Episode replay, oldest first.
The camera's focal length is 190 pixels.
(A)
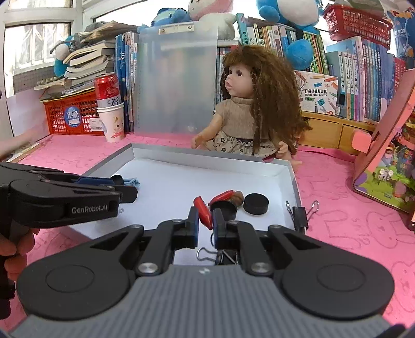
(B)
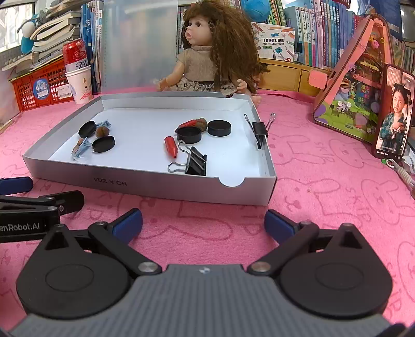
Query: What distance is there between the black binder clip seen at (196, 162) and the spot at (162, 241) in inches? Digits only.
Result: 3.6
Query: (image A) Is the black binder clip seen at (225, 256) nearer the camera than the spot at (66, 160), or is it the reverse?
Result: black binder clip seen at (225, 256)
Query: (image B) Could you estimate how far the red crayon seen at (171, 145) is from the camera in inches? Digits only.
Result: 9.0
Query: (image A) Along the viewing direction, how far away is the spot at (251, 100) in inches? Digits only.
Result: 13.5
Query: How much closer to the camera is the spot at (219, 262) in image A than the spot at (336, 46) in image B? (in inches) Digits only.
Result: 8.7
